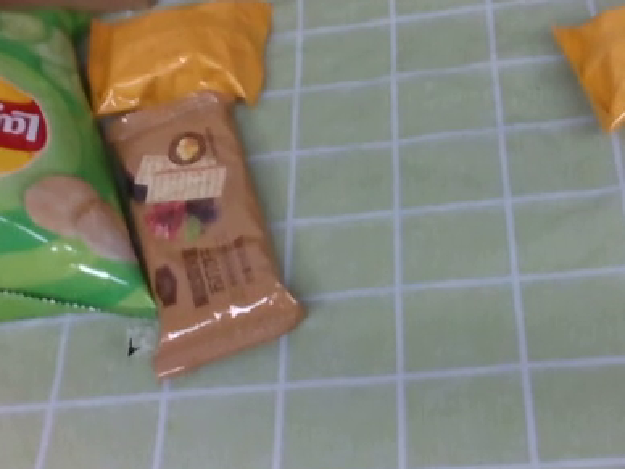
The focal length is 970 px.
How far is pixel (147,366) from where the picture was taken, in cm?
40.5
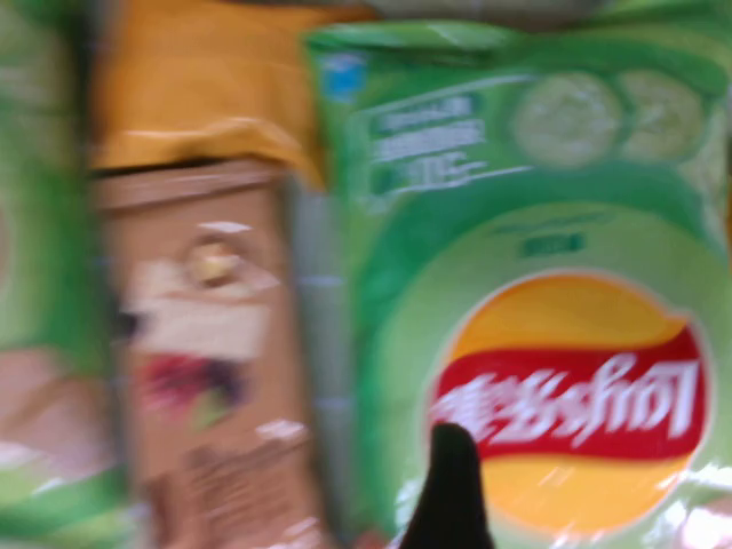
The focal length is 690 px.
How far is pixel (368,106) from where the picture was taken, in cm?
20.6
